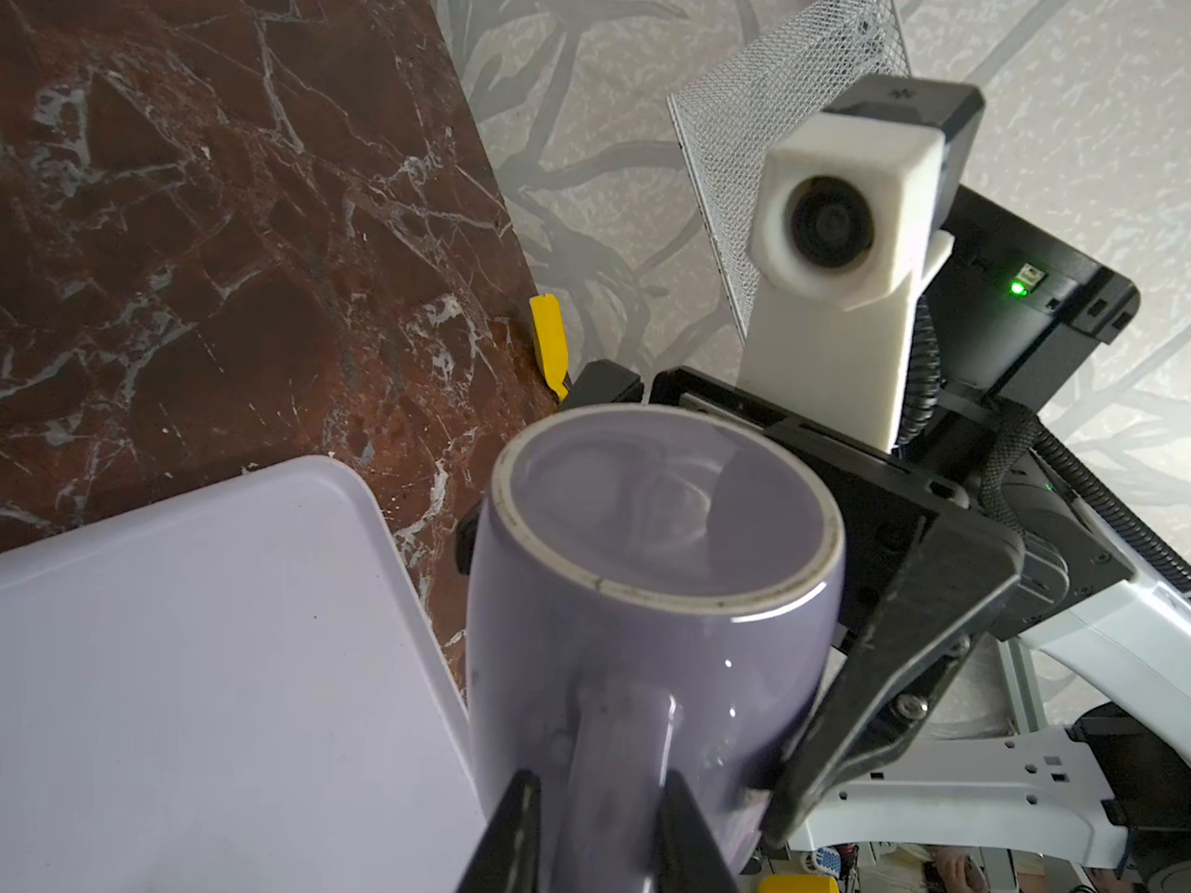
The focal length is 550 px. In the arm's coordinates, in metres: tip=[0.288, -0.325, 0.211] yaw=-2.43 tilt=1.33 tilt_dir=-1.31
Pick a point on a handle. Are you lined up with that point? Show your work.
Handle: at (602, 868)
Going straight down, the gripper lands at: (49, 851)
Error right in the image ≈ -0.013 m (as if seen from straight overhead; perspective puts the point's pixel right of the landing spot)
Error up in the image ≈ -0.010 m
Image right, in the arm's axes = (cos(yaw), sin(yaw)) = (cos(-2.43), sin(-2.43)) = (-0.757, -0.653)
Image up, in the arm's axes = (-sin(yaw), cos(yaw)) = (0.653, -0.757)
Move = error right × image right + error up × image up = -0.013 × (-0.757, -0.653) + (-0.010) × (0.653, -0.757) = (0.003, 0.016) m
Goal = tip + move = (0.288, -0.325) + (0.003, 0.016) = (0.291, -0.309) m
Length of the move = √(0.003² + 0.016²) = 0.016 m
Lined up (within 0.02 m)? 0.016 < 0.02, so yes
